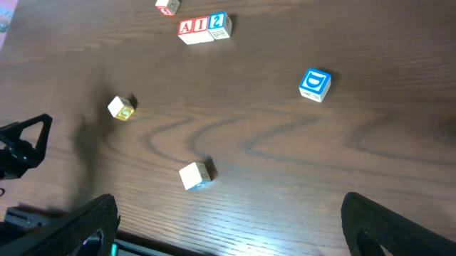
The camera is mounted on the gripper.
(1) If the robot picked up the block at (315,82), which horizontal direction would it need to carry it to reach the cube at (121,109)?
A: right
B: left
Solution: B
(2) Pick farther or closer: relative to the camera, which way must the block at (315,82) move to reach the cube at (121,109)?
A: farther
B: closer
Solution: A
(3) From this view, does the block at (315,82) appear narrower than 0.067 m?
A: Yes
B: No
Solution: A
